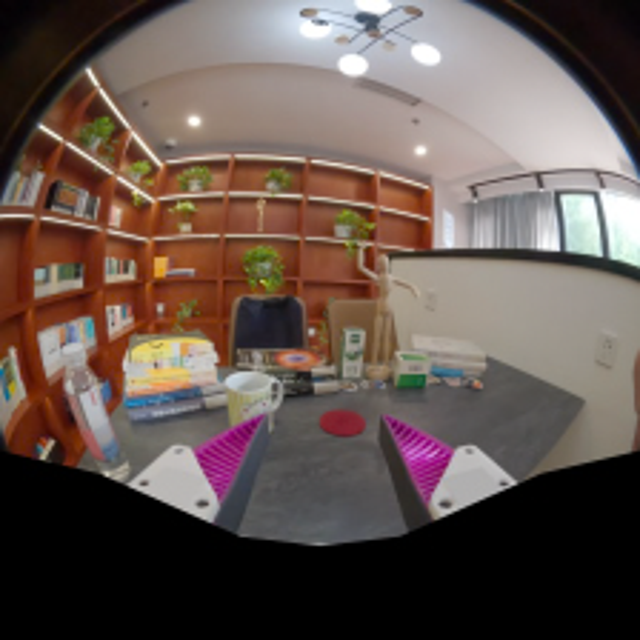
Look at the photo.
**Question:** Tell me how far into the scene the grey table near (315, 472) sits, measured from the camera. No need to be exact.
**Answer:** 0.3m.

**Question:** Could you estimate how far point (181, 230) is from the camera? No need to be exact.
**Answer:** 2.1m.

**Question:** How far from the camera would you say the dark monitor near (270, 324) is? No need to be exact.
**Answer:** 1.2m.

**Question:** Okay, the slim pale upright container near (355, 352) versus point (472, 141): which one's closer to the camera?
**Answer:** The slim pale upright container near (355, 352).

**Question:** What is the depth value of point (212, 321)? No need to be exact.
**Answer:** 2.4m.

